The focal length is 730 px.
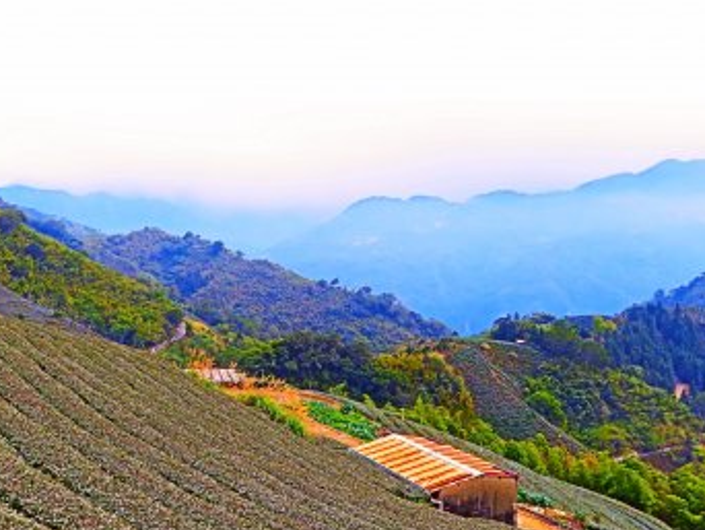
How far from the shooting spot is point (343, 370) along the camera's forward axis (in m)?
58.0

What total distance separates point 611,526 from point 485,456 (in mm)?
9212

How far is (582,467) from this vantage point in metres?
41.3

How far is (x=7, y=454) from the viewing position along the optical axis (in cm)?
1205

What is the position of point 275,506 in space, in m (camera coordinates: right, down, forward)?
(-1.60, 4.97, 14.67)

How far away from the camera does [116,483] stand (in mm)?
12548

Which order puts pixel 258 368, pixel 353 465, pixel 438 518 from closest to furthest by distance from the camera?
pixel 438 518 → pixel 353 465 → pixel 258 368

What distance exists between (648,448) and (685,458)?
14.0ft

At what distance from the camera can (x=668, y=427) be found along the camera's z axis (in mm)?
80173

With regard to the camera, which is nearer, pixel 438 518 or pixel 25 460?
pixel 25 460

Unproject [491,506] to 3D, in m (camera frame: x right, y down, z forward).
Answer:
(4.42, 7.83, 23.89)

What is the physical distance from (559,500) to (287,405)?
44.3 feet

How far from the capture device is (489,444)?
47.1 m

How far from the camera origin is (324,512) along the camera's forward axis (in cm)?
1522

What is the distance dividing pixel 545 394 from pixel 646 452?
1052 centimetres

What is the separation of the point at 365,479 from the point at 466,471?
149 inches

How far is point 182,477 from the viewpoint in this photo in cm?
1493

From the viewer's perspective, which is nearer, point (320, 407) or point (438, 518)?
point (438, 518)

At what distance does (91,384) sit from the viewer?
22.6 metres

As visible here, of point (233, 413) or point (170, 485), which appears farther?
point (233, 413)

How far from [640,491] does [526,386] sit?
4337cm

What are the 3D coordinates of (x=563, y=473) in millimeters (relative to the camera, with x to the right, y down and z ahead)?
(11347, 11435, 40908)

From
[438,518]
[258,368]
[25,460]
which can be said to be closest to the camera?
[25,460]
